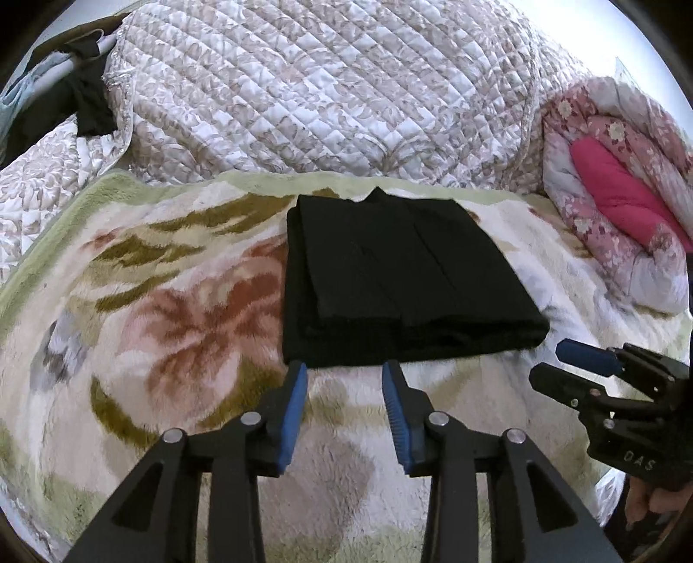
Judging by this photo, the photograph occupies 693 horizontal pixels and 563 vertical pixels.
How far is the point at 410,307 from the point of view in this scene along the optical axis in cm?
16.3

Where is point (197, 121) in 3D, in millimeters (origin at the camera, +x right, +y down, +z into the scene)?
(-232, -283, 309)

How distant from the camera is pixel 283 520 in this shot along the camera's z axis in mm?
99

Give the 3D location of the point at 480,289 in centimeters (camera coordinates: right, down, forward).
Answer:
(10.9, -0.6, 19.1)

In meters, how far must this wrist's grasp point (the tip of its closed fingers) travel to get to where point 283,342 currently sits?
0.050

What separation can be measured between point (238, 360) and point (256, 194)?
24.6 centimetres

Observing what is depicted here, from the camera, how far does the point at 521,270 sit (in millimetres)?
260

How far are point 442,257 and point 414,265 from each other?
3.2 centimetres

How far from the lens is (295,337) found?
0.531 ft

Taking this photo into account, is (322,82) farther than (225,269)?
Yes

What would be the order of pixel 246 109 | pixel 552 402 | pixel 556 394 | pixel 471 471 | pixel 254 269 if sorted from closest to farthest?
pixel 471 471
pixel 556 394
pixel 552 402
pixel 254 269
pixel 246 109

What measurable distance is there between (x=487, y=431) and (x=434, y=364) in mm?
61

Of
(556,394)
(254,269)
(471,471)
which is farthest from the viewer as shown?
(254,269)

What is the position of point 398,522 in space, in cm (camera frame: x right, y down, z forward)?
(3.0, 11.9, 10.1)

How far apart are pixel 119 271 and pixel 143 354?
3.53 inches

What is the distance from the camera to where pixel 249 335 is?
0.178 metres

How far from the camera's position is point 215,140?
0.338 metres

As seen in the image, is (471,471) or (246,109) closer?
(471,471)

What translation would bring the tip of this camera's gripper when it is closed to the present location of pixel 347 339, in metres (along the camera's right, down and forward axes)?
(0.003, -0.010, 0.027)

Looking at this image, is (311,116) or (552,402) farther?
(311,116)

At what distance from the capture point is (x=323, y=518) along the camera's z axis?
0.335ft

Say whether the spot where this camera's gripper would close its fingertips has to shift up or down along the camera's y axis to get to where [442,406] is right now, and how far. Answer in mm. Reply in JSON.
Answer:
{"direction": "down", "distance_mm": 34}

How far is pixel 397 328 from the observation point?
0.521ft

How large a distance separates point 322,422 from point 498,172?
1.835 feet

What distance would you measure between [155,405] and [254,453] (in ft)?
0.420

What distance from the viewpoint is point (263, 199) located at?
12.79 inches

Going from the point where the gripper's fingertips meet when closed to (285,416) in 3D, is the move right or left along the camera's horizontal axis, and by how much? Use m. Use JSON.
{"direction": "left", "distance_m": 0.018}
